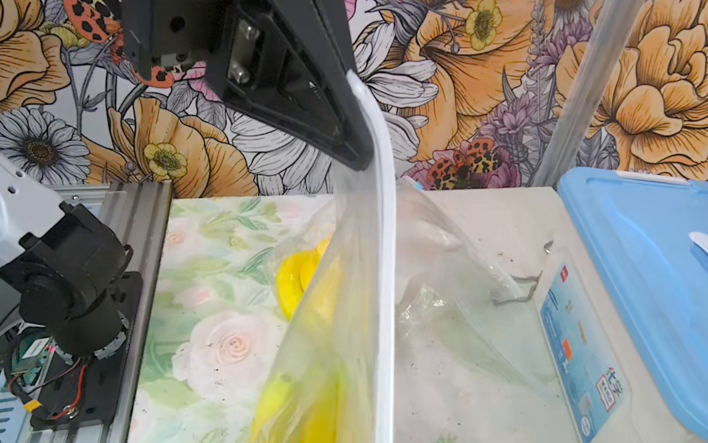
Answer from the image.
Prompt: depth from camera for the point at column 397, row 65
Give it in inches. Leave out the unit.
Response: 27

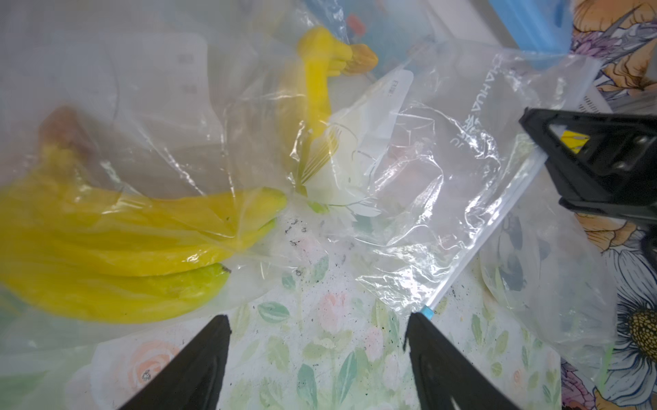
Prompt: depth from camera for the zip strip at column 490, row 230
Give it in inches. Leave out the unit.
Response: 8

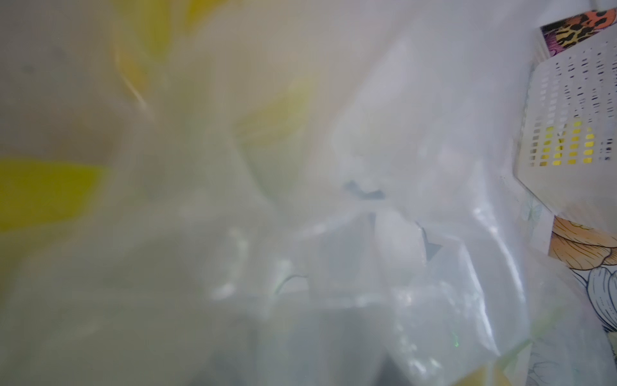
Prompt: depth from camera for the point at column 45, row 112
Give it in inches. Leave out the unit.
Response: 3

